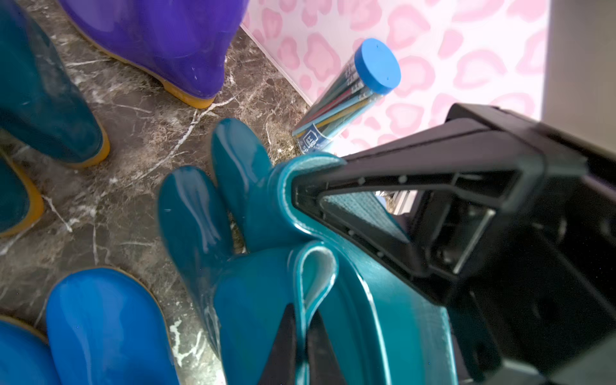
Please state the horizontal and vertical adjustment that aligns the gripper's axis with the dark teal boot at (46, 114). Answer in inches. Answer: 8.6 inches to the left, 2.4 inches up
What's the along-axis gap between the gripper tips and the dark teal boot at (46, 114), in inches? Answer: 5.1 inches
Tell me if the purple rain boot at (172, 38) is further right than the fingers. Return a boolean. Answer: false
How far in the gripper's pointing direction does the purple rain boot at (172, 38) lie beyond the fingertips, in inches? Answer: 9.6 inches
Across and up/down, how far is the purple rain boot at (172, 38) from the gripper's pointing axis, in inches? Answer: 6.0 inches to the left, 5.0 inches up
